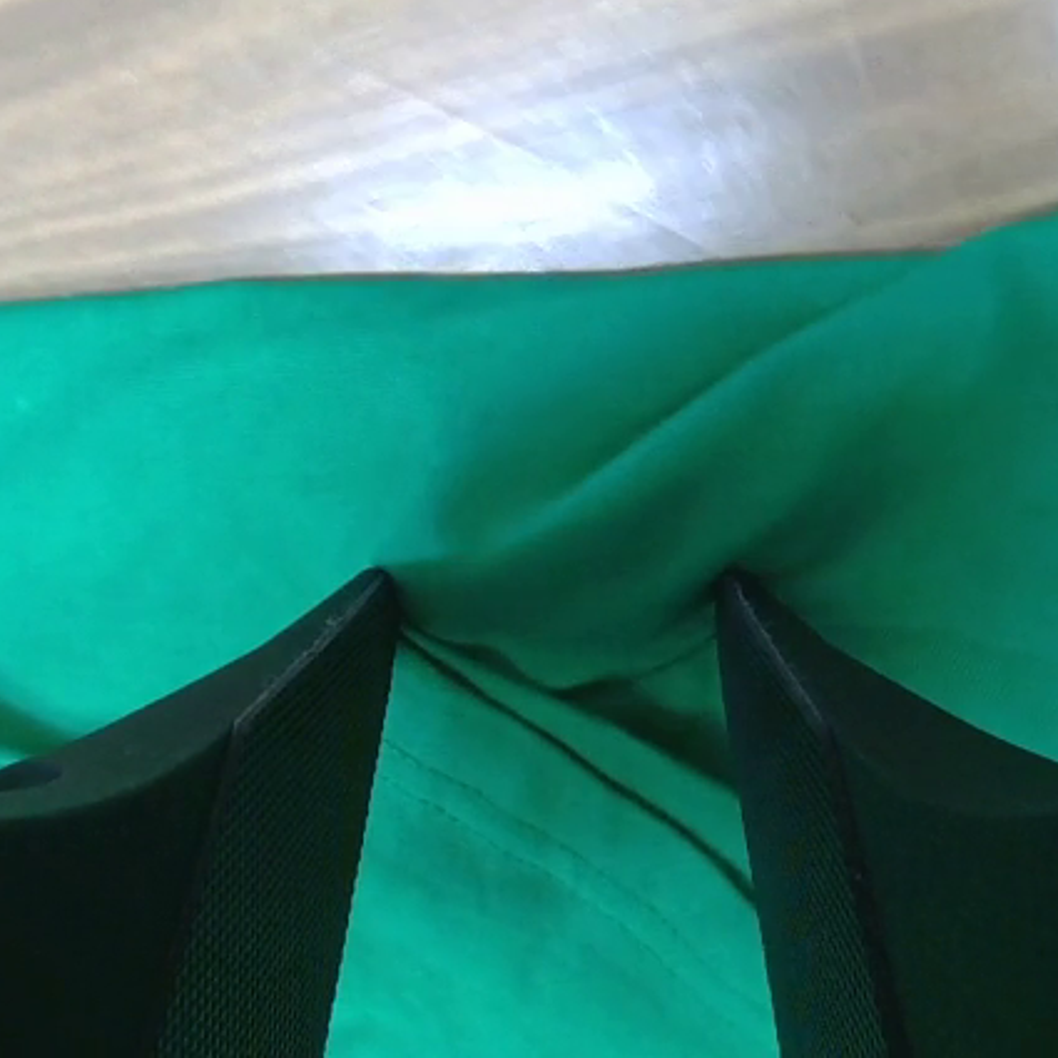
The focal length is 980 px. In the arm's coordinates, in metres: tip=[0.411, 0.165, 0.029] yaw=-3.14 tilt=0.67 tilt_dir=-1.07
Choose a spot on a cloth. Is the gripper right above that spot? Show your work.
Cloth: pixel (1056, 461)
Spot straight below the gripper: (562, 581)
Error right in the picture ≈ 0.069 m
Error up in the picture ≈ 0.024 m
Picture right, in the arm's axes = (cos(yaw), sin(yaw)) = (cos(-3.14), sin(-3.14)) = (-1.000, -0.002)
Picture up, in the arm's axes = (-sin(yaw), cos(yaw)) = (0.002, -1.000)
Move = error right × picture right + error up × picture up = 0.069 × (-1.000, -0.002) + 0.024 × (0.002, -1.000) = (-0.069, -0.024) m
New position = tip + move = (0.411, 0.165) + (-0.069, -0.024) = (0.342, 0.141) m
Distance to move = √((-0.069)² + (-0.024)²) = 0.073 m
Lined up (within 0.02 m)? 0.073 ≥ 0.02, so no
